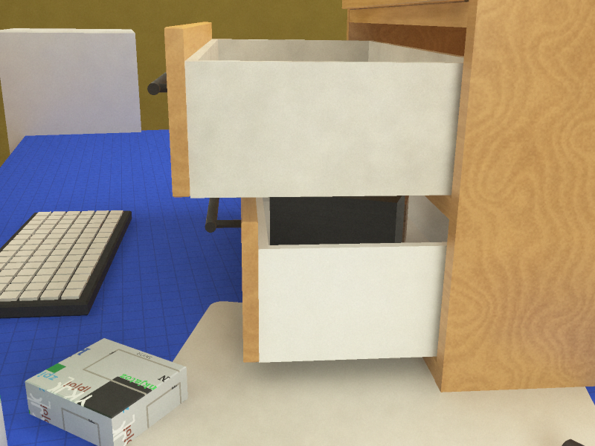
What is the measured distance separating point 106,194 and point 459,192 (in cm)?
70.6

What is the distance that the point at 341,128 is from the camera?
1.439ft

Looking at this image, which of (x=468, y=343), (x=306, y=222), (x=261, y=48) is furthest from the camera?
(x=261, y=48)

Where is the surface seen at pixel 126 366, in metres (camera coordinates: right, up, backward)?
(-0.123, -0.104, -0.458)

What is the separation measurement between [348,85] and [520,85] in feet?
0.369

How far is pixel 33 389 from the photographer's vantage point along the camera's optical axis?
1.432 ft

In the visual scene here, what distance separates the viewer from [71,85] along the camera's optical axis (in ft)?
4.842

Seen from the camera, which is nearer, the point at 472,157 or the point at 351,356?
the point at 472,157

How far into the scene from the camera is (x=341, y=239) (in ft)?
2.158

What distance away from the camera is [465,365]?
0.476m

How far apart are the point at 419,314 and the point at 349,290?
5.9 cm

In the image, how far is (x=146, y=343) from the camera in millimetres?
550

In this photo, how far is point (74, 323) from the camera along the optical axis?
0.583m

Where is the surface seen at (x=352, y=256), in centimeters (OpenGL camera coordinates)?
(4.0, -2.5, -46.9)

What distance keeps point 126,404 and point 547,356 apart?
1.012ft

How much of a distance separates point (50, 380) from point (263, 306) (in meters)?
0.157

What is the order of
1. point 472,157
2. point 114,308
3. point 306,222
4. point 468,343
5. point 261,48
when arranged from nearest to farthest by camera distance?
1. point 472,157
2. point 468,343
3. point 114,308
4. point 306,222
5. point 261,48

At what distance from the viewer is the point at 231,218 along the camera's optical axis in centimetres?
89.5

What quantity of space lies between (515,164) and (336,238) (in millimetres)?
259

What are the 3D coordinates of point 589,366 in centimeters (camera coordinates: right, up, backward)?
(22.4, -11.0, -48.6)

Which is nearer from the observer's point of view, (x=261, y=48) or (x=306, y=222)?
(x=306, y=222)

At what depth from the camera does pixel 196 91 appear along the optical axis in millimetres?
422
